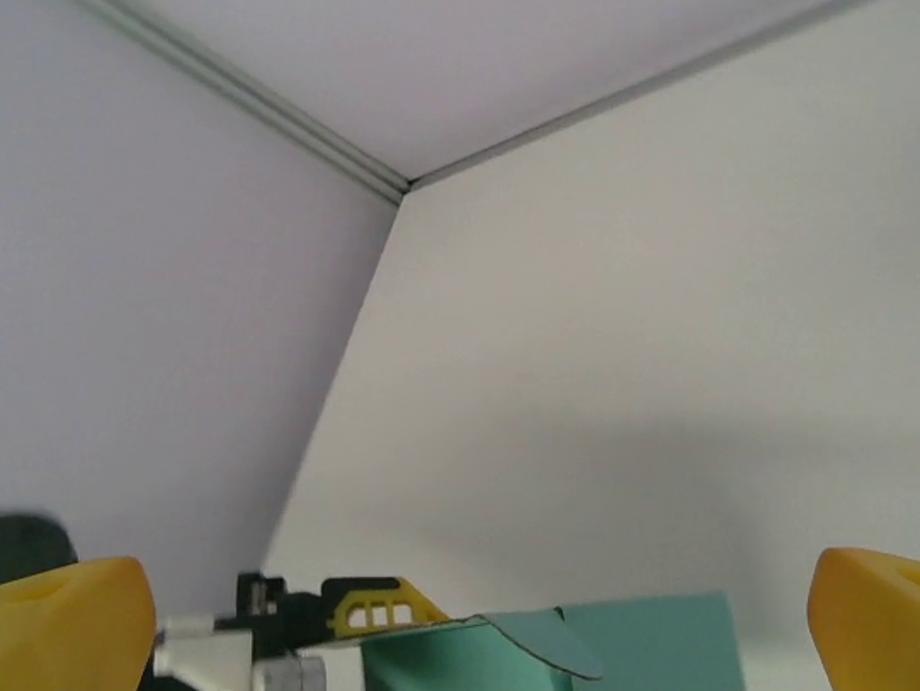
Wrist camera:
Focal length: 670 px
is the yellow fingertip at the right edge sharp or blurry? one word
Blurry

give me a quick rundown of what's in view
The view is mostly plain pale panels meeting at a corner with grey trim. At the bottom, a black, white and yellow robot gripper is at the left side of an open teal box with a raised flap. Blurry yellow fingertips show at the lower left and right edges.

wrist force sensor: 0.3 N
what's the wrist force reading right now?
The wrist force sensor reads 0.3 N.

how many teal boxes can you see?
There is one teal box, at the bottom of the frame.

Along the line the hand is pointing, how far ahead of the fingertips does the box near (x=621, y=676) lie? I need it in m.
0.089 meters.

